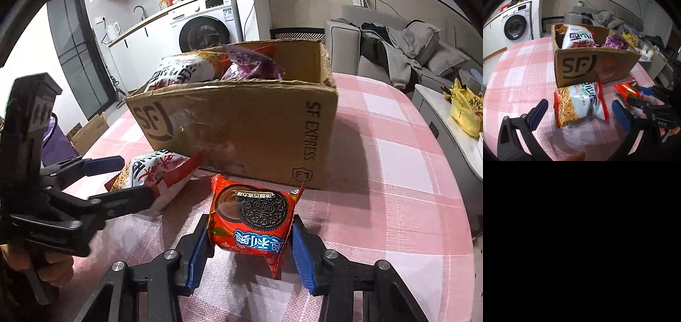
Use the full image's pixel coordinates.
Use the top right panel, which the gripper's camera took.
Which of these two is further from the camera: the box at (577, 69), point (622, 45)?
Point (622, 45).

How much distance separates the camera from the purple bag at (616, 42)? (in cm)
16.6cm.

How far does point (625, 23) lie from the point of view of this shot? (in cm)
187.2cm.

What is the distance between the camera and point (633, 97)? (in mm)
135mm.

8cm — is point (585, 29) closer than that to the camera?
No.

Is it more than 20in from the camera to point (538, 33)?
Yes.

